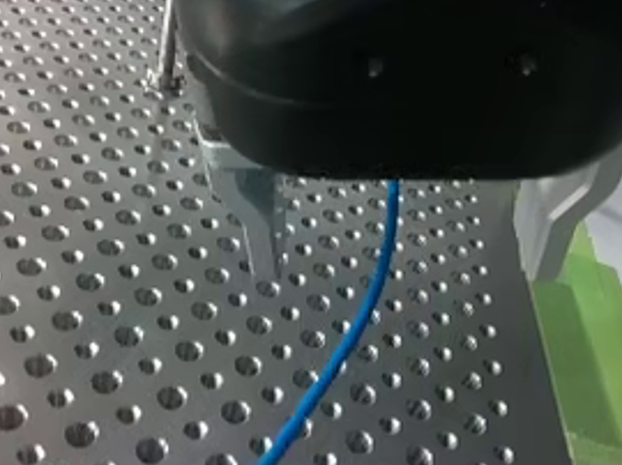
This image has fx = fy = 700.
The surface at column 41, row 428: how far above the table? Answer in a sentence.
Its height is 0.000 meters.

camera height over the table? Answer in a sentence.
The camera is at 0.175 meters.

